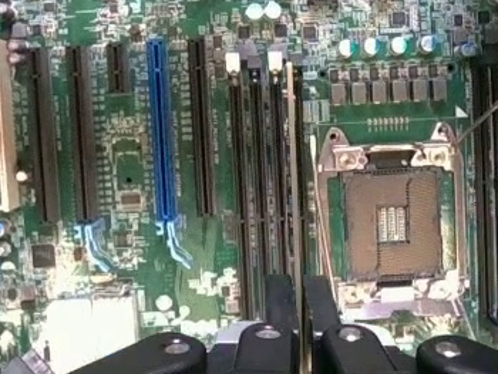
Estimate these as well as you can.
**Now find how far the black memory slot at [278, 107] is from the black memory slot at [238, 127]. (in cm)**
2.3 cm.

